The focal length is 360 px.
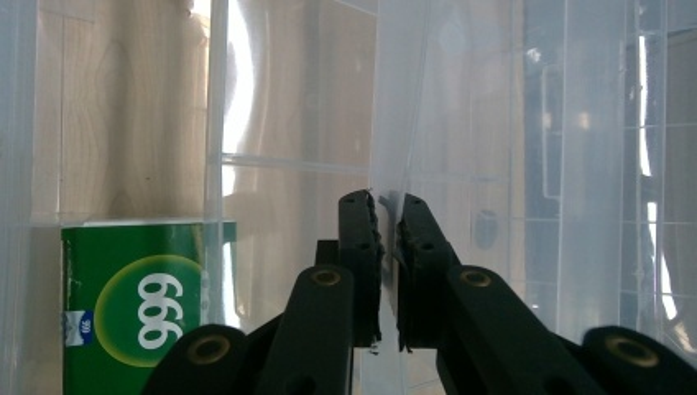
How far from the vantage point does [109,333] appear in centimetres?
15.5

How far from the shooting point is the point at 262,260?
0.28 meters

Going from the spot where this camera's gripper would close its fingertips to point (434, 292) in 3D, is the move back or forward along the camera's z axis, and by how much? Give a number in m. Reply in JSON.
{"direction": "back", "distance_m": 0.034}

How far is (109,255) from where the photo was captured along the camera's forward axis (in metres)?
0.16

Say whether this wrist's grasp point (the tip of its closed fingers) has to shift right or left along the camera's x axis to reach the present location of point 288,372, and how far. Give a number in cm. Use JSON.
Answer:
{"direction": "left", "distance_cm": 1.7}

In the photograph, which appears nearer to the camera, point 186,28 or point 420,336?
point 420,336

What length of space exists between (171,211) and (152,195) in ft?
0.05

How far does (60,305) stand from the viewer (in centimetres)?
14.9

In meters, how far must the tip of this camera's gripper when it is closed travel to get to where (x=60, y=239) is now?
0.14

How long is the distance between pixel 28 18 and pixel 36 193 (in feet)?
0.32

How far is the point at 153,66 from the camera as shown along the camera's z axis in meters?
0.24

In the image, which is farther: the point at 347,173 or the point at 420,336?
the point at 347,173

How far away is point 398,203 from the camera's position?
0.11 meters

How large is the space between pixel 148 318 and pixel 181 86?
15.8 centimetres

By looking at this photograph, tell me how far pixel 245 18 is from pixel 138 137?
119 millimetres

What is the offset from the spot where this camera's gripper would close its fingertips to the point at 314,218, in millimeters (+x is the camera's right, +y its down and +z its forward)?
(-36, 8, 189)

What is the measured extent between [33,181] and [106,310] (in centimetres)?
10.6

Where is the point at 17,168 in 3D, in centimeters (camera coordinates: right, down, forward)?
(-18.5, -1.7, 19.9)

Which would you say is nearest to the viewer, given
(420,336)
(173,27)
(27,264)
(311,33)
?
(420,336)

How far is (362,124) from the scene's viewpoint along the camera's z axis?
32.9 centimetres

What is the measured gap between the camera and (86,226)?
0.15 metres

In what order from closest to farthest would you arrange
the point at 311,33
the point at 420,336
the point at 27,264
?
the point at 420,336 → the point at 27,264 → the point at 311,33

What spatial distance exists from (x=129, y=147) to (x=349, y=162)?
0.17 m

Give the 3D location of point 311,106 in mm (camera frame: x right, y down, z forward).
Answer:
(-30, -78, 301)

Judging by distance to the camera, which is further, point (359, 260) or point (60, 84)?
point (60, 84)

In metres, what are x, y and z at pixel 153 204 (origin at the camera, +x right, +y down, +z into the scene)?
(-0.129, 0.004, 0.237)

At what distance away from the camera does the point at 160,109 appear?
23.8 cm
